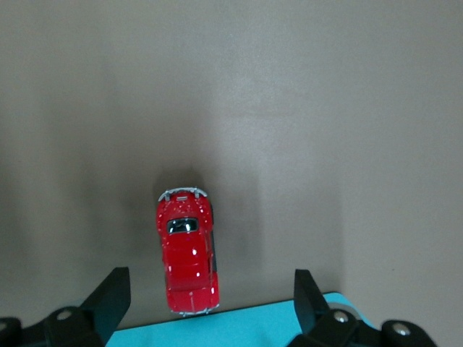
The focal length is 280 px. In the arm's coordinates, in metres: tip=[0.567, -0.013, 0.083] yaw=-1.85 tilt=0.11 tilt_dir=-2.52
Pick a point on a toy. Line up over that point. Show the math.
Toy: pixel (184, 213)
Going straight down, the gripper lands at: (212, 233)
Offset right in the picture ≈ -0.022 m
Offset up in the picture ≈ 0.019 m
Picture right, in the arm's axes = (cos(yaw), sin(yaw)) = (cos(-1.85), sin(-1.85)) = (-0.276, -0.961)
Picture up, in the arm's axes = (-sin(yaw), cos(yaw)) = (0.961, -0.276)
Move = offset right * picture right + offset up * picture up = -0.022 * (-0.276, -0.961) + 0.019 * (0.961, -0.276) = (0.024, 0.016) m
New position = tip + move = (0.567, -0.013) + (0.024, 0.016) = (0.591, 0.003) m
Length of the move = sqrt(0.024^2 + 0.016^2) = 0.029 m
Lined up before moving (within 0.02 m)? 0.029 >= 0.02, so no
